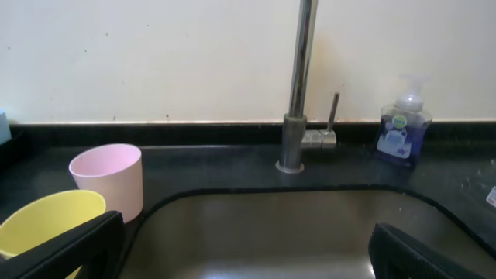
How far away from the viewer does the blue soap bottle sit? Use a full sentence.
The camera is separated from the blue soap bottle by 41.4cm.
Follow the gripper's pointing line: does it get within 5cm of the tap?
nope
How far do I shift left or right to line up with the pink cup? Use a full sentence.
In the left-right direction, the pink cup is displaced from the claw by 15.5cm to the left.
